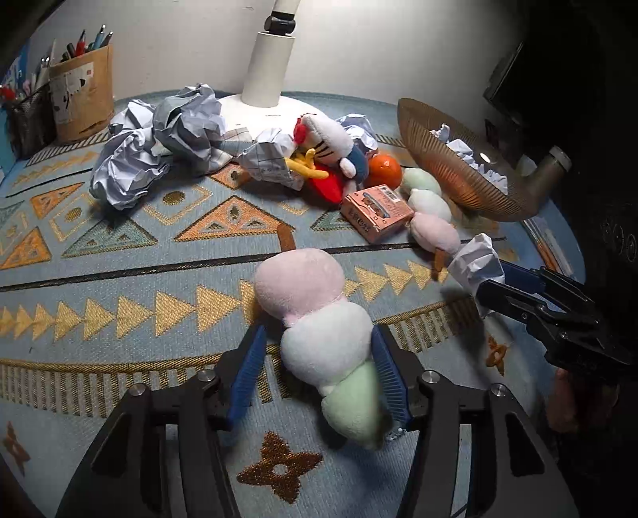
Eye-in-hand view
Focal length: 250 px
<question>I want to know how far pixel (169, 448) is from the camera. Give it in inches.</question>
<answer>3.1</answer>
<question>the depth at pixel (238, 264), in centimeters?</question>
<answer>15.0</answer>
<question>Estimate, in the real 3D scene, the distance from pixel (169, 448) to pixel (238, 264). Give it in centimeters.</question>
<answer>11.9</answer>
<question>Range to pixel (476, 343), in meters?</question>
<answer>0.171</answer>
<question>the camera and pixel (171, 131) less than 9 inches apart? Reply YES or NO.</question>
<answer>YES</answer>
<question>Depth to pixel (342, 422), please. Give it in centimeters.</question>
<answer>9.2</answer>
